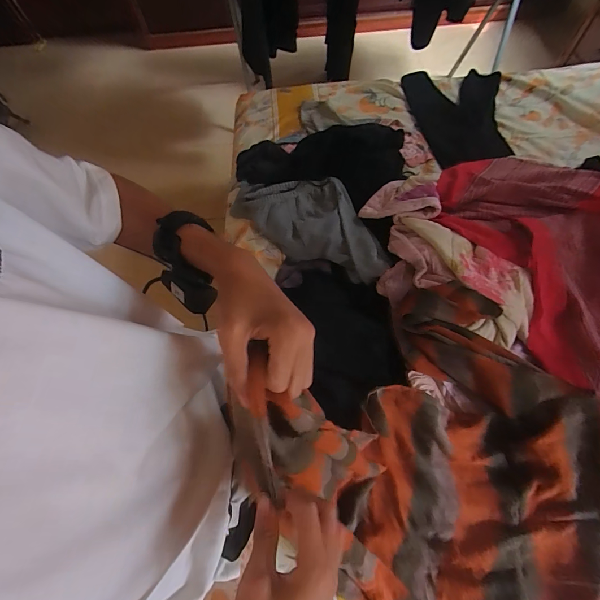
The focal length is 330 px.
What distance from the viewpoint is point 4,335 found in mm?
170

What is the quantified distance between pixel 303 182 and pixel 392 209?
317 millimetres

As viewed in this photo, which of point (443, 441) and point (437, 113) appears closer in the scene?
point (443, 441)

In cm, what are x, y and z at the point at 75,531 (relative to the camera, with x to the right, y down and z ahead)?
(-13.3, 13.7, 19.3)

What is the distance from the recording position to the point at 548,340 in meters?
0.798

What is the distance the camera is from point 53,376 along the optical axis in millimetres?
189

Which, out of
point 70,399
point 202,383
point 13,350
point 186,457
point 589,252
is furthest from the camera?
point 589,252

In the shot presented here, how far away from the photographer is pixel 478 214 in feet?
3.030

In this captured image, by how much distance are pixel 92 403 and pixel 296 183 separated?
0.980 metres

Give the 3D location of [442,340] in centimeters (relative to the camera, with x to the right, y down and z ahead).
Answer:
(33.2, 9.4, 76.0)

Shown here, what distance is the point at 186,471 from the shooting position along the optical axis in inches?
12.57

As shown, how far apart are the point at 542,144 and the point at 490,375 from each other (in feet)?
3.326

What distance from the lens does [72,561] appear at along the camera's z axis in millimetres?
187

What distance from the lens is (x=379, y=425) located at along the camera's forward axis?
70.3cm

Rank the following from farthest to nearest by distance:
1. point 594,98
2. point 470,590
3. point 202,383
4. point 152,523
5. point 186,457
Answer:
point 594,98 → point 470,590 → point 202,383 → point 186,457 → point 152,523

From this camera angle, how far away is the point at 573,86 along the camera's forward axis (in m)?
1.339

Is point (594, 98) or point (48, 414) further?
point (594, 98)

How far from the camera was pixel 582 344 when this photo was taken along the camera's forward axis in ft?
2.577

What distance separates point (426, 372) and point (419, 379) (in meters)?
0.025

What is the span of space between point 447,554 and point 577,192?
3.121ft

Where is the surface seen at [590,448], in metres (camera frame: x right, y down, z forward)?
(0.614, 0.315, 0.689)

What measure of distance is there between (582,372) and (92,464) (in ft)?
3.232

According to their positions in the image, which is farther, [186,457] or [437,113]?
[437,113]
